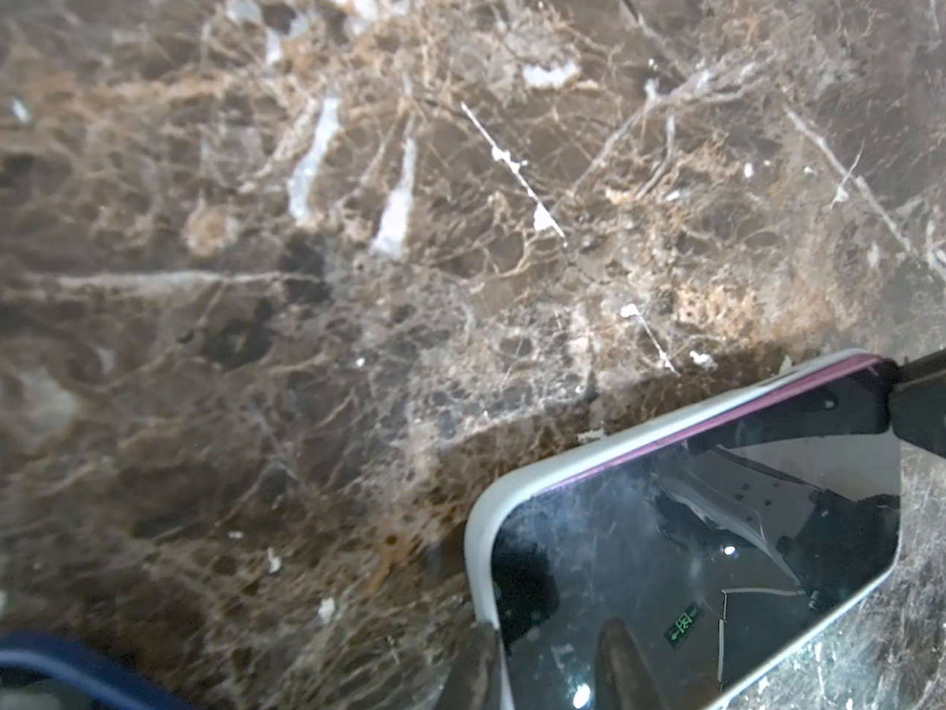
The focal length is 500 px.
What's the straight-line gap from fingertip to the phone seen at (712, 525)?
0.055 m.
